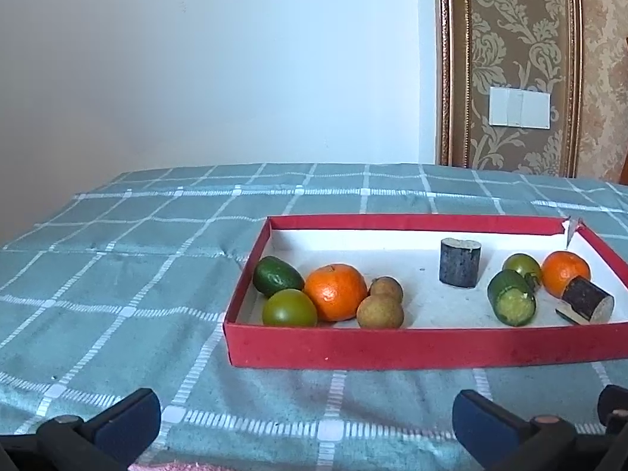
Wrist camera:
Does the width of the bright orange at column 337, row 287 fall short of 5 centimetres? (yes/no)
yes

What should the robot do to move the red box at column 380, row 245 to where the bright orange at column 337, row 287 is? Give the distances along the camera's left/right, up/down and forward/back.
5.0 centimetres to the left; 4.0 centimetres down; 12.1 centimetres back

